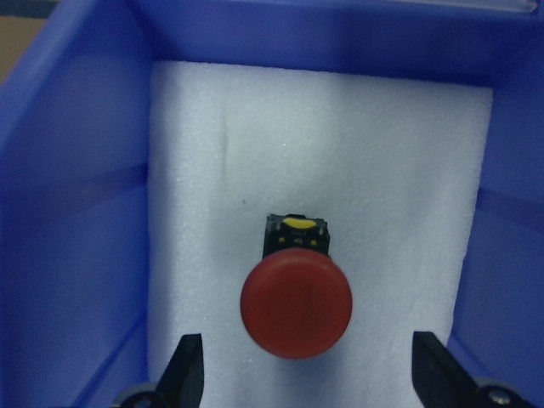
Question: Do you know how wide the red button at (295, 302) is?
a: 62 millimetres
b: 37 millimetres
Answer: b

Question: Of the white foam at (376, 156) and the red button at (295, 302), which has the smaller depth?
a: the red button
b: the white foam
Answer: a

